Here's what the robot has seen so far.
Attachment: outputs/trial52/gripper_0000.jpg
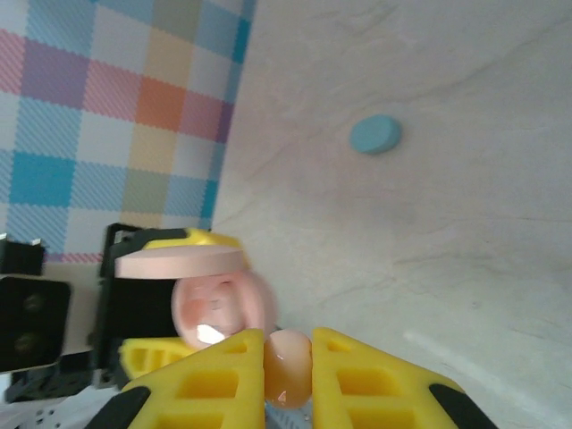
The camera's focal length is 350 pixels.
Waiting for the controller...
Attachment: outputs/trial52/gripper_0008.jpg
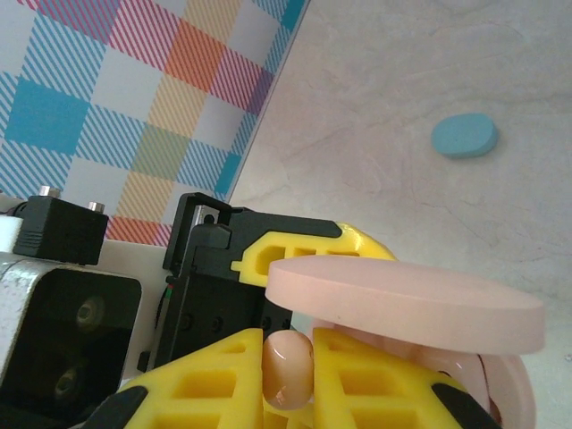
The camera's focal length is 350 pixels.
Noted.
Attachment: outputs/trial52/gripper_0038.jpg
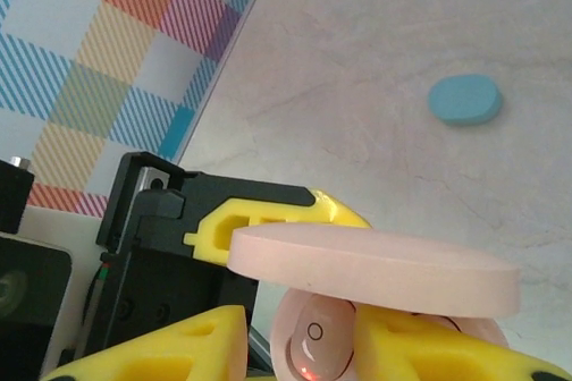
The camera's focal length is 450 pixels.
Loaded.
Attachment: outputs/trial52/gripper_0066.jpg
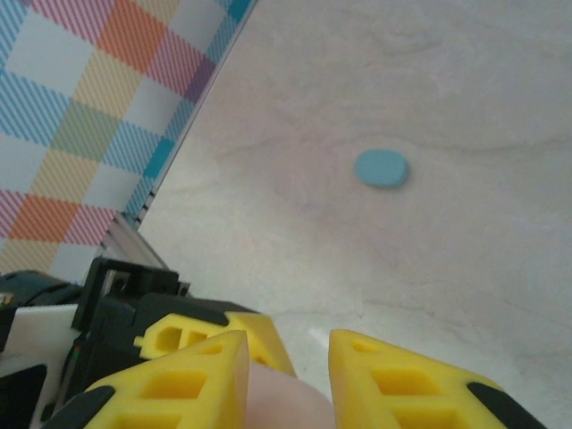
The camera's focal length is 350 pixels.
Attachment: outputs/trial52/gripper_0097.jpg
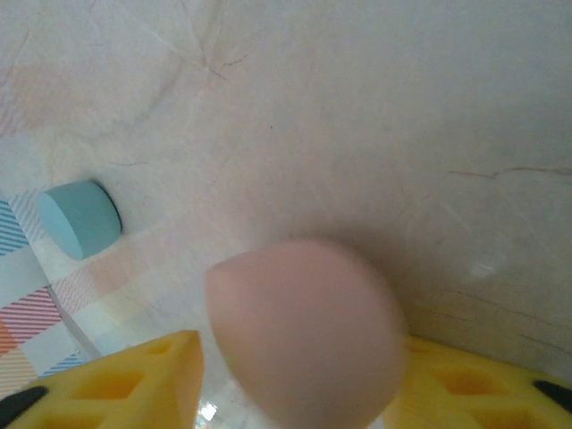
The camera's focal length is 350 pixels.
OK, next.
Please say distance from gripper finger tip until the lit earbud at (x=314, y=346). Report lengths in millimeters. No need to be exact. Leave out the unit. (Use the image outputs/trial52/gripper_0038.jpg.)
21
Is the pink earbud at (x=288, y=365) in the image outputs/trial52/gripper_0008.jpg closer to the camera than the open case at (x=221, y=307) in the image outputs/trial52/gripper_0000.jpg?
yes
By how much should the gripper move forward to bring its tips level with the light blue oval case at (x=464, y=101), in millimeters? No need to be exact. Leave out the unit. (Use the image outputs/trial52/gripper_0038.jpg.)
296
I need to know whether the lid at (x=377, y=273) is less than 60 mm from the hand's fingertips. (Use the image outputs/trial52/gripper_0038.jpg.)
yes
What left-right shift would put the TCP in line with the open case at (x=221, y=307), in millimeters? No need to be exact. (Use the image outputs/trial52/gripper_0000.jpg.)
left by 27
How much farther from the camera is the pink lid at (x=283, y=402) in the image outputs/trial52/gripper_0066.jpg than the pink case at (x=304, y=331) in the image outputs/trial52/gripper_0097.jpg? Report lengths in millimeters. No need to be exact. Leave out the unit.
40
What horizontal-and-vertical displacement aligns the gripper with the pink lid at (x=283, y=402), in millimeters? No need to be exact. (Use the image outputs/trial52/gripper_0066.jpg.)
left by 1 / down by 25
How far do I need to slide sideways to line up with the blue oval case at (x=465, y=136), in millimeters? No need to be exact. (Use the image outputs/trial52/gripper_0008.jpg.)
right by 178
